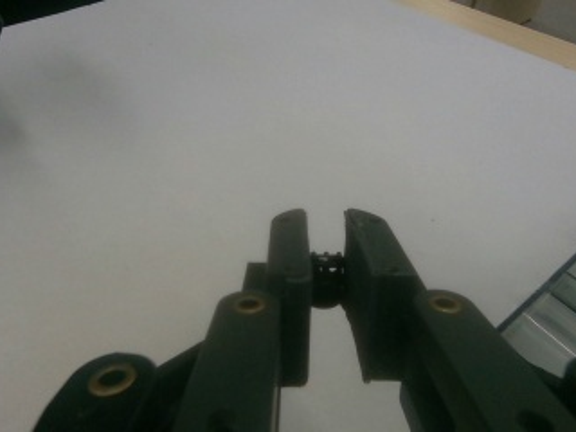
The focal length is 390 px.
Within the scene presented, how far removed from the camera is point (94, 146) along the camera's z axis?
0.880 feet

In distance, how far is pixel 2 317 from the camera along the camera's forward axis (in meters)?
0.185

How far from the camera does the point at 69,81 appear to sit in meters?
0.327

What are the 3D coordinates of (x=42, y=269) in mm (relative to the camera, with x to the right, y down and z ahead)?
(-127, 28, 202)

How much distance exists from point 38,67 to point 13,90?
0.127ft

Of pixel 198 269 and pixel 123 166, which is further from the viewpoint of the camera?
pixel 123 166

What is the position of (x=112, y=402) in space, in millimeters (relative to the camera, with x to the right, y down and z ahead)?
(-24, 25, 53)

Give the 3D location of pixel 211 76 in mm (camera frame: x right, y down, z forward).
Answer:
(-63, -116, 325)

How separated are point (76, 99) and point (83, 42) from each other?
4.06 inches

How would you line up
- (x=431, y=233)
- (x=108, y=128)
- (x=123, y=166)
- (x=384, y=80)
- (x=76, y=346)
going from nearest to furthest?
(x=76, y=346), (x=431, y=233), (x=123, y=166), (x=108, y=128), (x=384, y=80)

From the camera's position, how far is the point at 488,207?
0.218 m

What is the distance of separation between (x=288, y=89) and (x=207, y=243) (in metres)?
0.157

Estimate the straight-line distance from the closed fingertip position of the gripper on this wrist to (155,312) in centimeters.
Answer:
10.8

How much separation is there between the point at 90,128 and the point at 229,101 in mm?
102

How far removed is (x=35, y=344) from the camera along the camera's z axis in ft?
0.575

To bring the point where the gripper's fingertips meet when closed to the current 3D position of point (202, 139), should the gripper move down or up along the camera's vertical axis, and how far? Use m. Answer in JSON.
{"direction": "up", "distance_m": 0.059}

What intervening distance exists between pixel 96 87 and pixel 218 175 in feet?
0.521

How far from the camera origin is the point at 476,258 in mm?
196

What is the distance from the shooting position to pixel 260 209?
0.224 meters

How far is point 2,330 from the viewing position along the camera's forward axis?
18.1 centimetres

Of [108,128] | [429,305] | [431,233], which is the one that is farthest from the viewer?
[108,128]

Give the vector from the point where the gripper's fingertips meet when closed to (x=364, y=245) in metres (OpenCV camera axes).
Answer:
(0.006, 0.000, -0.030)

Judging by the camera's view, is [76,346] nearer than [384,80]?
Yes

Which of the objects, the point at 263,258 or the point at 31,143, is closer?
the point at 263,258

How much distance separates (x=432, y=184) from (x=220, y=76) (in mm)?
195

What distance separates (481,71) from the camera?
1.034 feet

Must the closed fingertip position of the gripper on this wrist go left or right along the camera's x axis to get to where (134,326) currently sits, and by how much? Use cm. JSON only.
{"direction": "left", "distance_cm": 8.0}
